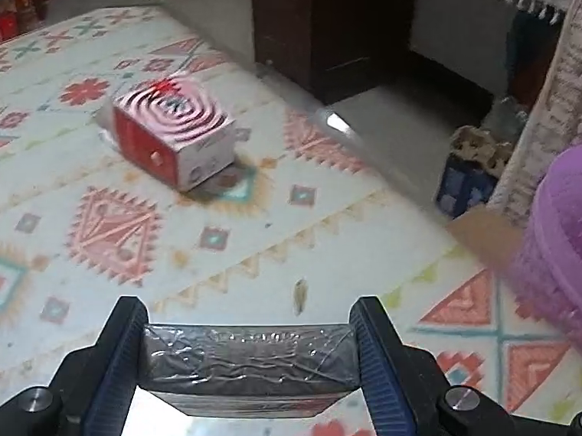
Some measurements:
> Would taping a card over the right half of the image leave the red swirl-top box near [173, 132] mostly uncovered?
yes
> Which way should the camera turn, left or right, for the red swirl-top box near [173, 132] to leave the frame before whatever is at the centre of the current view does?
right
